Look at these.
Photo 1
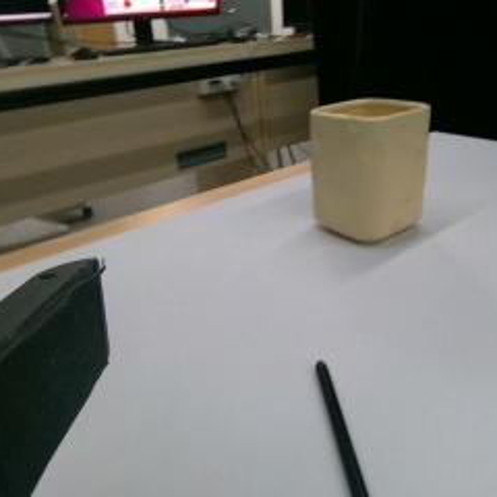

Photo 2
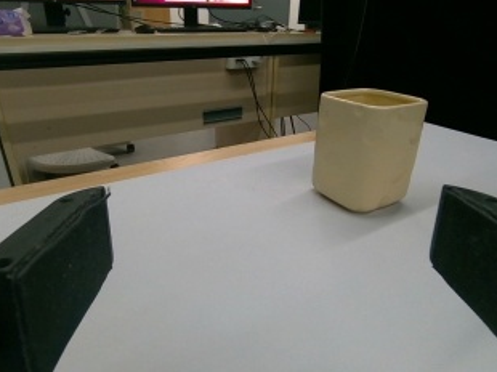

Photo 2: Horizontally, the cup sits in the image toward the right.
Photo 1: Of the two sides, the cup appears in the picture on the right.
